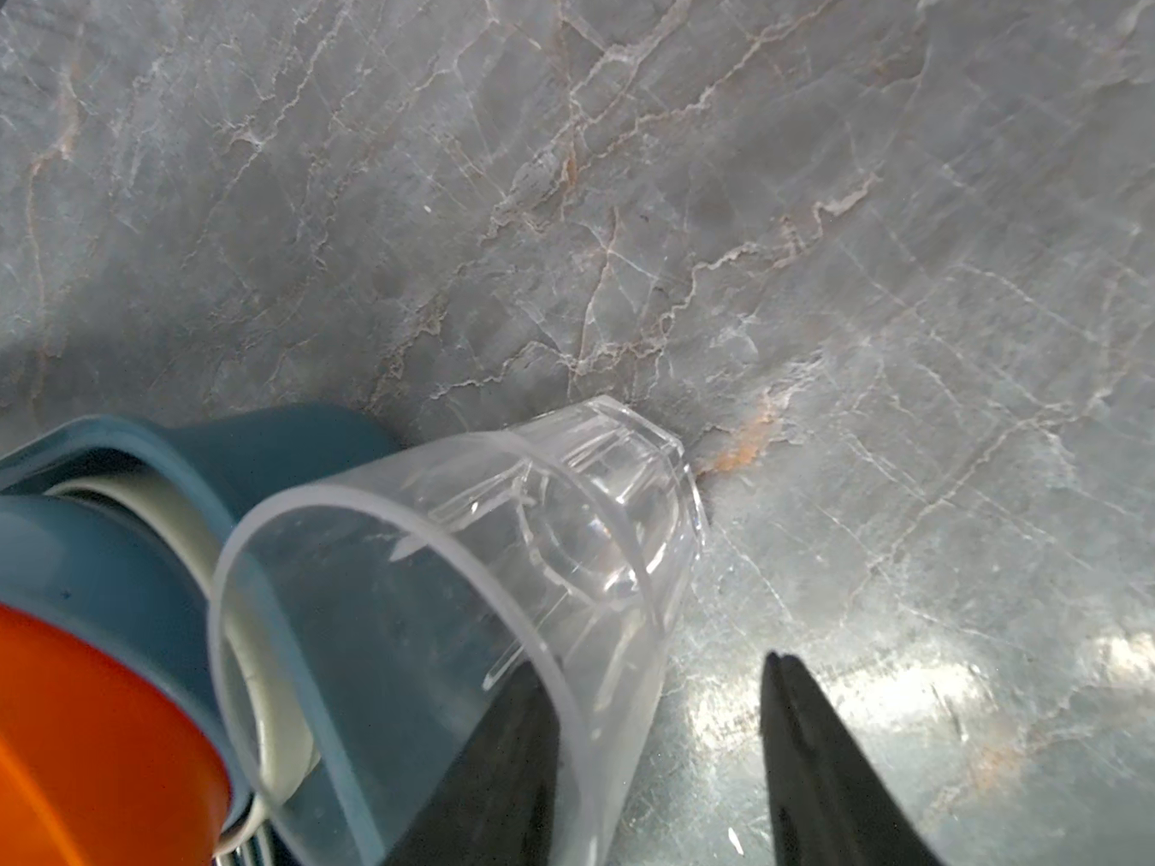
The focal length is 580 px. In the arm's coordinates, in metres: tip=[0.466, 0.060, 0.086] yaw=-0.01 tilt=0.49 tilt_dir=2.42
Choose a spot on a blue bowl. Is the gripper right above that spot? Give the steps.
Blue bowl: at (67, 561)
Going straight down, the gripper lands at: (746, 506)
Offset right in the picture: about -0.140 m
Offset up in the picture: about 0.001 m
Picture right, in the arm's axes = (cos(yaw), sin(yaw)) = (cos(-0.01), sin(-0.01)) = (1.000, -0.010)
Picture up, in the arm's axes = (-sin(yaw), cos(yaw)) = (0.010, 1.000)
Move = offset right * picture right + offset up * picture up = -0.140 * (1.000, -0.010) + 0.001 * (0.010, 1.000) = (-0.140, 0.002) m
Target = tip + move = (0.466, 0.060) + (-0.140, 0.002) = (0.326, 0.062) m
Length of the move = sqrt((-0.140)^2 + 0.002^2) = 0.140 m
Lined up (within 0.02 m)? 0.140 >= 0.02, so no
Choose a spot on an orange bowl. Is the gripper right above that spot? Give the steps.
Orange bowl: at (32, 764)
Going straight down, the gripper lands at: (746, 506)
Offset right in the picture: about -0.119 m
Offset up in the picture: about -0.027 m
Picture right, in the arm's axes = (cos(yaw), sin(yaw)) = (cos(-0.01), sin(-0.01)) = (1.000, -0.010)
Picture up, in the arm's axes = (-sin(yaw), cos(yaw)) = (0.010, 1.000)
Move = offset right * picture right + offset up * picture up = -0.119 * (1.000, -0.010) + (-0.027) * (0.010, 1.000) = (-0.119, -0.026) m
Target = tip + move = (0.466, 0.060) + (-0.119, -0.026) = (0.347, 0.034) m
Length of the move = sqrt((-0.119)^2 + (-0.026)^2) = 0.122 m
Lined up (within 0.02 m)? 0.122 >= 0.02, so no
